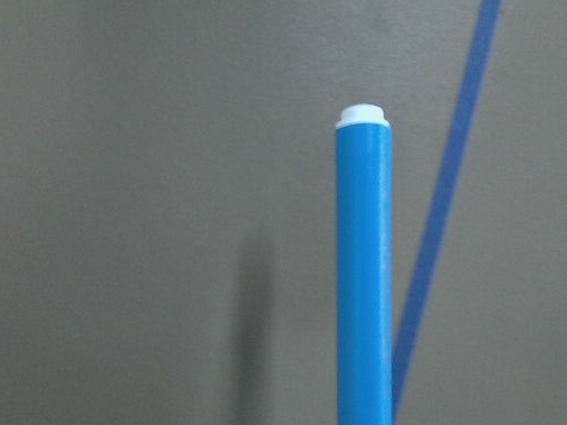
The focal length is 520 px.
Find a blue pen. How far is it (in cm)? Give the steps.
Position in the image: (364, 141)
Edge pixels: (337, 309), (390, 309)
Apparent span = 390 − 337 = 53 px
True span ≈ 1.4 cm
Depth = focal length × true span / apparent span = 520 × 1.4 / 53 = 13.7 cm
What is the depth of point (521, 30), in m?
0.26
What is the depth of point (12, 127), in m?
0.23
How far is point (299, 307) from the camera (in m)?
0.24
